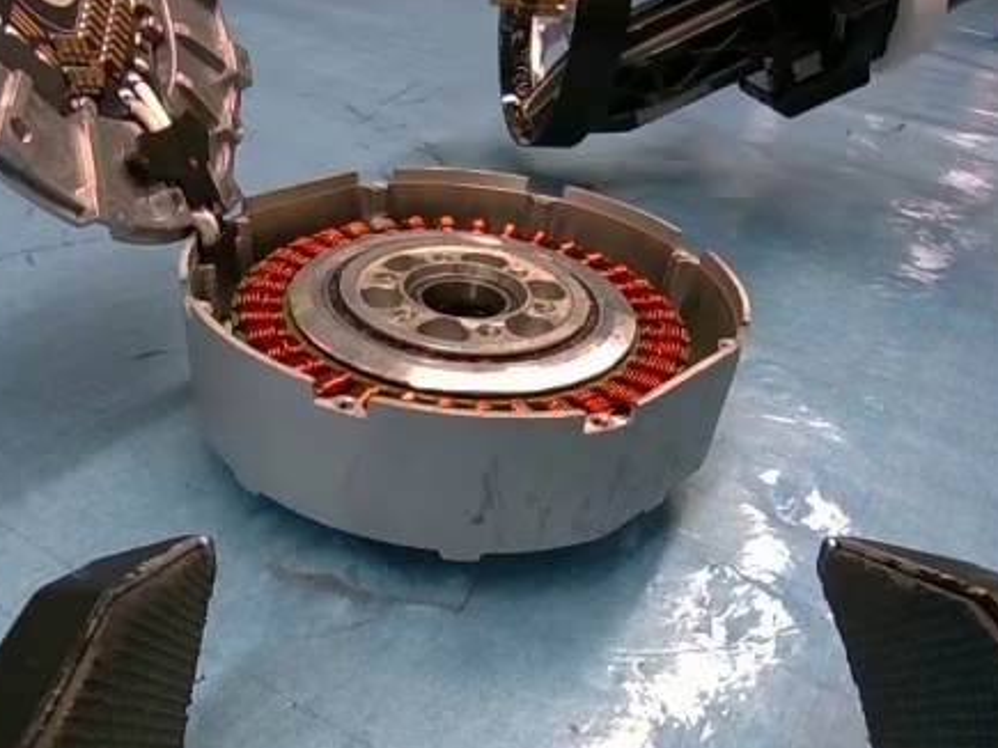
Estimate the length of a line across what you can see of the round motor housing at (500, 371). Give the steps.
True size ~ 8.3 cm
Endpoints: (187, 302), (716, 419)
Apparent size = sqrt((716 - 187)**2 + (419 - 302)**2) = 542 px
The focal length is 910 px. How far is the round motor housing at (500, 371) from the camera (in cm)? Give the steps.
Distance from the camera = focal length * true size / apparent size = 910 * 8.3 / 542 = 13.9 cm
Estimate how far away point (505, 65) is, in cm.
27.5
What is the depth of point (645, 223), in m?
0.172
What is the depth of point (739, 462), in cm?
17.2
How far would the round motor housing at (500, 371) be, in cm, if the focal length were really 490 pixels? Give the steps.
Distance from the camera = focal length * true size / apparent size = 490 * 8.3 / 542 = 7.5 cm
